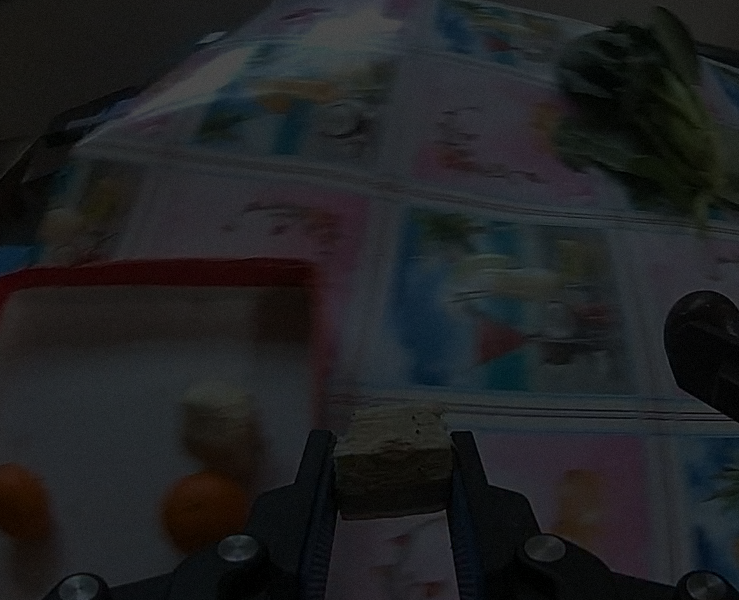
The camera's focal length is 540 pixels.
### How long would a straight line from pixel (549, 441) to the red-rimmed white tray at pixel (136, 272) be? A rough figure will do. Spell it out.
Two hundred thirteen millimetres.

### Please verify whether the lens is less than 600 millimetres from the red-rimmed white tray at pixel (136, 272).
Yes.

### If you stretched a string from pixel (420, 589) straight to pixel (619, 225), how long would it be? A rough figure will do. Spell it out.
Two hundred thirty-five millimetres.

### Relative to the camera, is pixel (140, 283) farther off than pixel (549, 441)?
Yes.

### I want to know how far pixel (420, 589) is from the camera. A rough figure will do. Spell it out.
One hundred eighty-two millimetres.

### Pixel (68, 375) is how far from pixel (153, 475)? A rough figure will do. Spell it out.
Seventy-eight millimetres.

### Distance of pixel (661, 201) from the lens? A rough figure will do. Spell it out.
Three hundred twelve millimetres.

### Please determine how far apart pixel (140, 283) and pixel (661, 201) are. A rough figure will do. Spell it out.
Three hundred eighteen millimetres.

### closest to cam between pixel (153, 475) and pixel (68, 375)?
Pixel (153, 475).

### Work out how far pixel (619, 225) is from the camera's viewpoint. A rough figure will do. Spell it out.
Three hundred millimetres.

